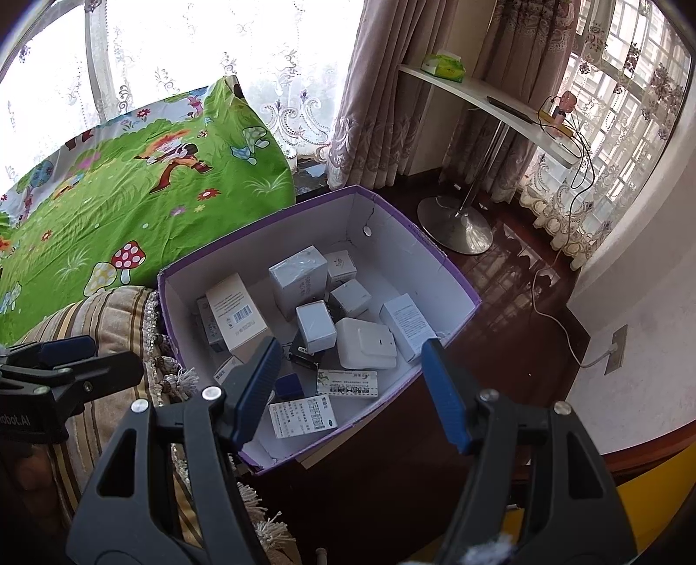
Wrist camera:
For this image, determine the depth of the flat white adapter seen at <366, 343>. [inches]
12.4in
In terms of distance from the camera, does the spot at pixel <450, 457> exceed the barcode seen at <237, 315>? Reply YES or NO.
YES
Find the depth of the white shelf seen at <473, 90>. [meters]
0.708m
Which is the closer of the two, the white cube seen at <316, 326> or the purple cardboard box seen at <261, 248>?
The white cube
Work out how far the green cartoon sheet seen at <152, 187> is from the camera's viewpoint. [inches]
13.4in
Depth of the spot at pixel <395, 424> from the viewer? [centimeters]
71.5cm
